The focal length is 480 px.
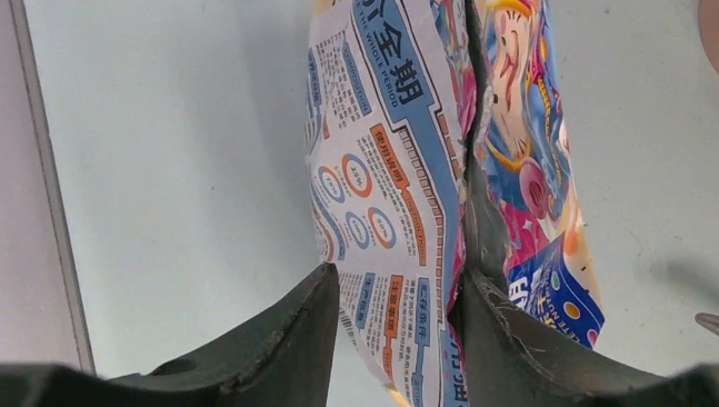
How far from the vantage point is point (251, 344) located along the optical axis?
8.7cm

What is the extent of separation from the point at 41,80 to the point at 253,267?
26.5 cm

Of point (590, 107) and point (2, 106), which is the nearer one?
point (590, 107)

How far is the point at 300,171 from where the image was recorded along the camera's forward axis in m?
0.44

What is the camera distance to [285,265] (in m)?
0.44

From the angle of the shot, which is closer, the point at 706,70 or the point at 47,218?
the point at 706,70

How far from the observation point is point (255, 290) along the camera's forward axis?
446 mm

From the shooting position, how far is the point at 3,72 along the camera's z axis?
1.572 feet

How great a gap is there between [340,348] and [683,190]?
340 mm

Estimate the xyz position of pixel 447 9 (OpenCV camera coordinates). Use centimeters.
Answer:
(3.1, -6.7, 16.6)

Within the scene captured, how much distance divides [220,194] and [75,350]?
0.670 ft

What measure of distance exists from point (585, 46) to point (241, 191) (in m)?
0.34

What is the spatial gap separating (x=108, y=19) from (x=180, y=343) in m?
0.31

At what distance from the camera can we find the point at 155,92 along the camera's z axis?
18.08 inches

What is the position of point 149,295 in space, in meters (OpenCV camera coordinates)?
(-0.194, 0.086, 0.457)

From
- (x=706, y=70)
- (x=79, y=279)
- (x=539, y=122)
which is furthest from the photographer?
(x=79, y=279)

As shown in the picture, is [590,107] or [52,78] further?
[52,78]

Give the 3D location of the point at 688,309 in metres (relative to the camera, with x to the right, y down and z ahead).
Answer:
(0.295, 0.095, 0.399)

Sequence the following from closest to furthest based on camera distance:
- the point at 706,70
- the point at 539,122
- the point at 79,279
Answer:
the point at 539,122 < the point at 706,70 < the point at 79,279

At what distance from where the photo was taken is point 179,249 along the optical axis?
45.4 centimetres

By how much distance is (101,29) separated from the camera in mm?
466

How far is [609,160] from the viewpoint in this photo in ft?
1.34

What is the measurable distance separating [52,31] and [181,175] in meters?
0.18
